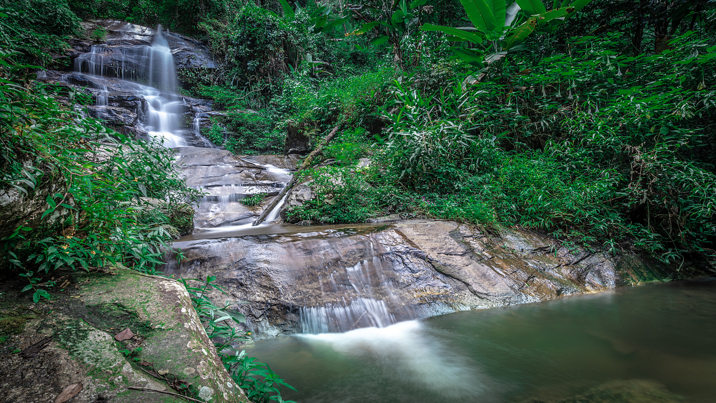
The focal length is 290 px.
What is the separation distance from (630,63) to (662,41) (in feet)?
2.45

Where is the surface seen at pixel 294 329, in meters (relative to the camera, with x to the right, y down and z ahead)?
(-0.70, 1.40, 3.16)

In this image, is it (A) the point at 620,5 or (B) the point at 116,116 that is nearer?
(A) the point at 620,5

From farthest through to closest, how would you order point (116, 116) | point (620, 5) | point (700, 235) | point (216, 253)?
1. point (116, 116)
2. point (620, 5)
3. point (700, 235)
4. point (216, 253)

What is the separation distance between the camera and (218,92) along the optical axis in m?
13.5

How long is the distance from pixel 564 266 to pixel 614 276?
78cm

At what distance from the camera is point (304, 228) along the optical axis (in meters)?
4.94

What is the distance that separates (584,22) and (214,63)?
53.0ft

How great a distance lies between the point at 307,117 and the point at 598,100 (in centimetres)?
801

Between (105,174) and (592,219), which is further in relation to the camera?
(592,219)

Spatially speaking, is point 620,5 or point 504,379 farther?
point 620,5

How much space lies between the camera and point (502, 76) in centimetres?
639

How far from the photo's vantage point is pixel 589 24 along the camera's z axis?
671 cm

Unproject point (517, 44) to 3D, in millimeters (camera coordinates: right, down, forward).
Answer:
(3318, -3259, 5957)

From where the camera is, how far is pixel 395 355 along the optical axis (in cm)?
274

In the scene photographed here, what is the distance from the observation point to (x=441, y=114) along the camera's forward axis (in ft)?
21.7

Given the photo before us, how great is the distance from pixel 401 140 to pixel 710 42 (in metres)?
6.13

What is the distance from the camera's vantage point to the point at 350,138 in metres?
8.02

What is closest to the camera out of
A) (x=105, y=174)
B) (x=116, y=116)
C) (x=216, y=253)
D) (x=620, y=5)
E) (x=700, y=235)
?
(x=105, y=174)

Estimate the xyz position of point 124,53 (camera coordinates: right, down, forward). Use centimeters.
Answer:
(-1137, -719, 1396)

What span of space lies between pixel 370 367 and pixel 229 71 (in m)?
15.7

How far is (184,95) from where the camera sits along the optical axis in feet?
47.2

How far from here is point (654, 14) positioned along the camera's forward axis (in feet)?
19.2
